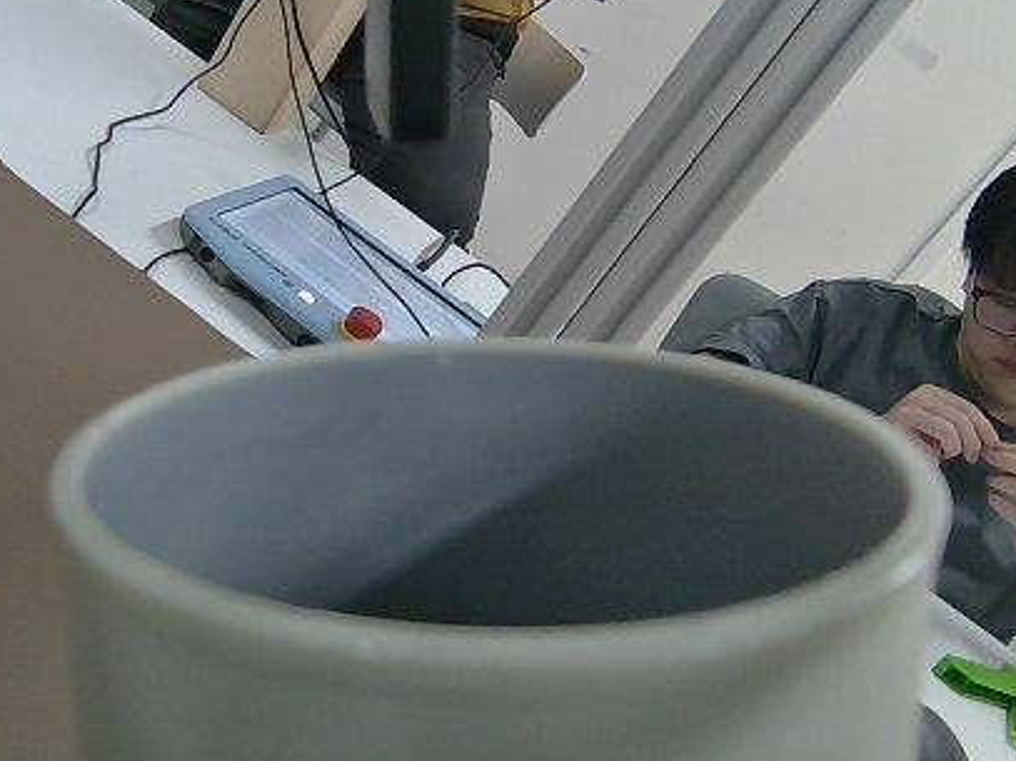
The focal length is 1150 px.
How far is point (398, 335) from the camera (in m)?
0.929
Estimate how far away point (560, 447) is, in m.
0.151
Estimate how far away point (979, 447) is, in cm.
111.4
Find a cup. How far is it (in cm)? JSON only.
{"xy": [493, 600], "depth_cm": 15.7}
